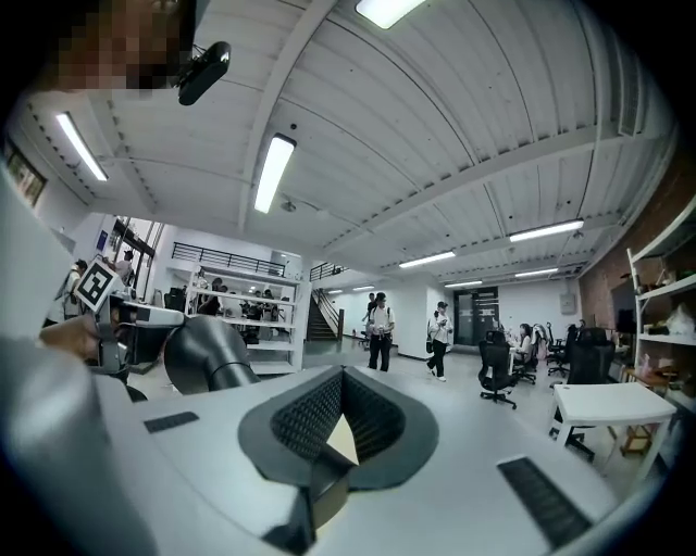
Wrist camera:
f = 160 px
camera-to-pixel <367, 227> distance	275 cm
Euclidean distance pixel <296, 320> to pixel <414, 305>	375 cm
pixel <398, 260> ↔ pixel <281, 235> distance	315 cm
